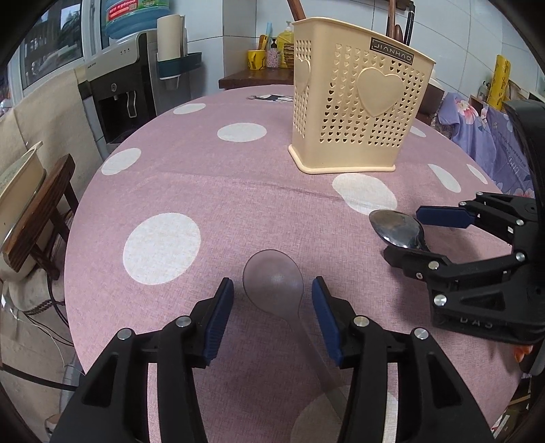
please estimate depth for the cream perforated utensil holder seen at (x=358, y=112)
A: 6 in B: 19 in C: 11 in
A: 6 in

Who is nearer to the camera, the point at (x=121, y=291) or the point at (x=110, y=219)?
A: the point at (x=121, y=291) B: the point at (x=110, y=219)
A: the point at (x=121, y=291)

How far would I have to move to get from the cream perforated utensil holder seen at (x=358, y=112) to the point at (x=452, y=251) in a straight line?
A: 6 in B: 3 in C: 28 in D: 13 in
A: 6 in

